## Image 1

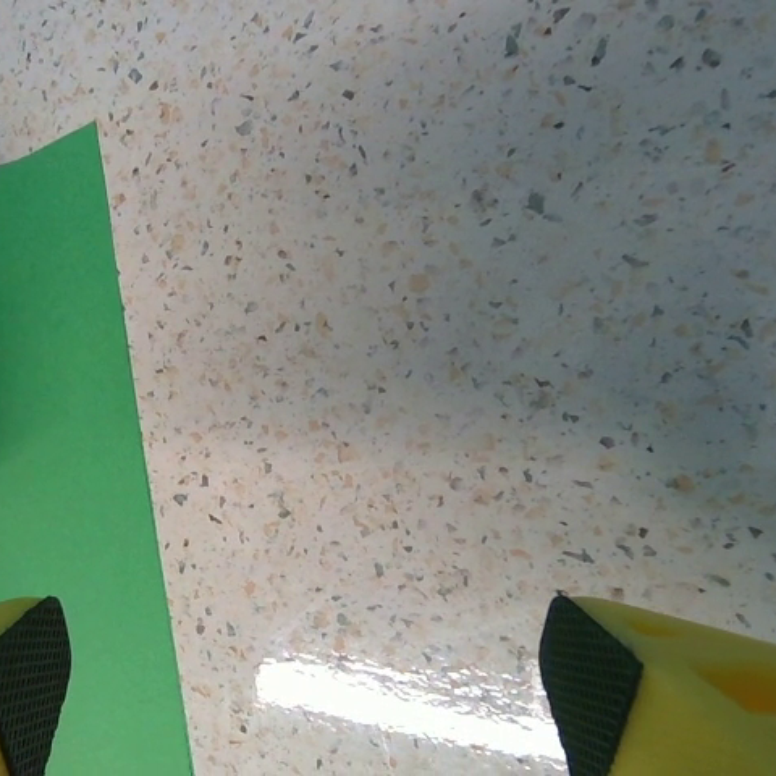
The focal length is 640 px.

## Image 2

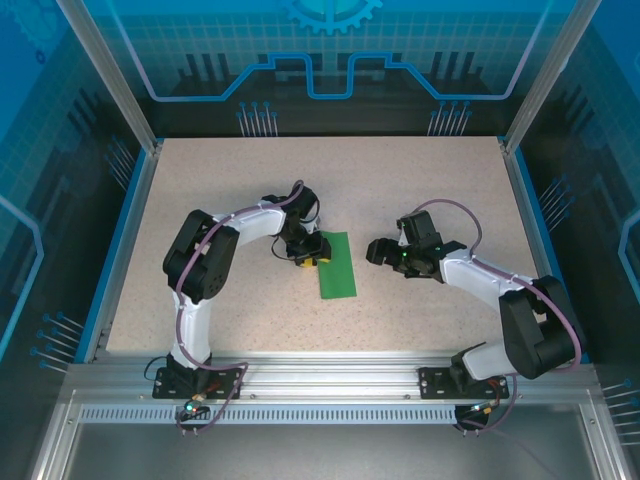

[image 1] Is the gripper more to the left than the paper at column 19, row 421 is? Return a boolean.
false
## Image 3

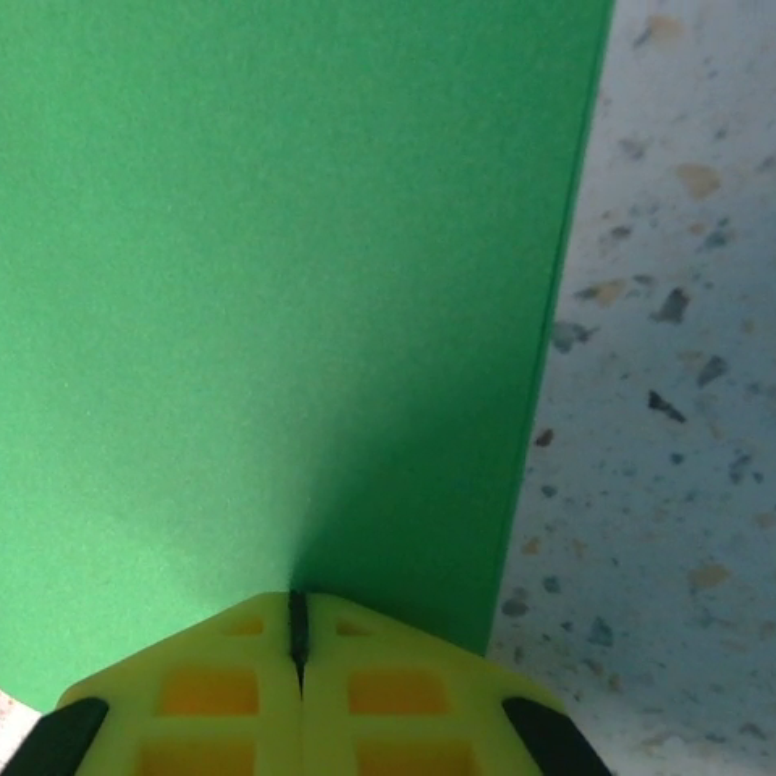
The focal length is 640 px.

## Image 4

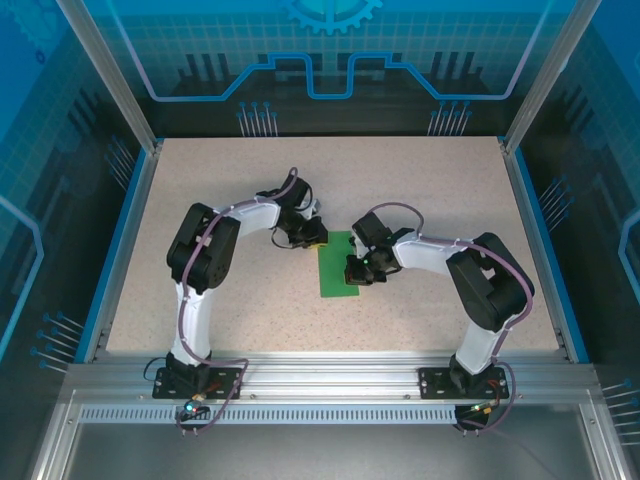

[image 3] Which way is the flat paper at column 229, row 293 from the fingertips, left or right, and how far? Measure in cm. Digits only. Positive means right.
-1.0
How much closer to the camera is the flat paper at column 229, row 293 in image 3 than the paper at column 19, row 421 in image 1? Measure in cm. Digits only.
11.7
